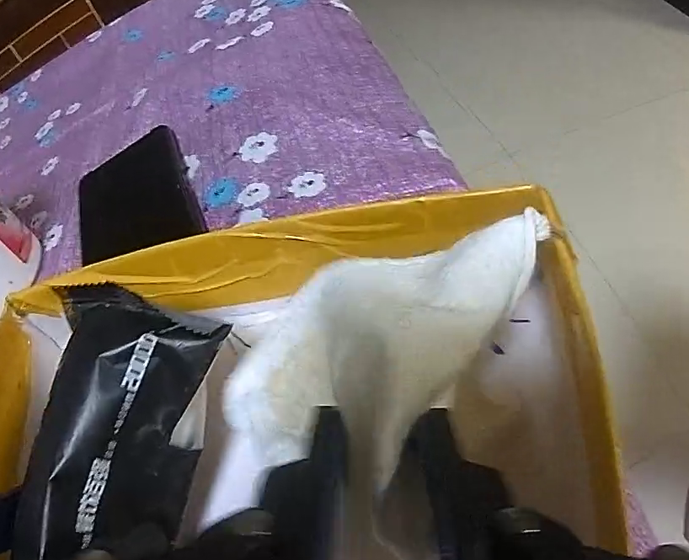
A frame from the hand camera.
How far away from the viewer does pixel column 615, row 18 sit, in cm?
150.0
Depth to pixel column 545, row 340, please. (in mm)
154
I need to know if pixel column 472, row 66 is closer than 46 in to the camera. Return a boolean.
false
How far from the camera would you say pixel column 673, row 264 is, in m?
0.954
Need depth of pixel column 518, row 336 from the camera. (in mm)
159
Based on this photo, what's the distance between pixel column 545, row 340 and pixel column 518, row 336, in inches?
0.4
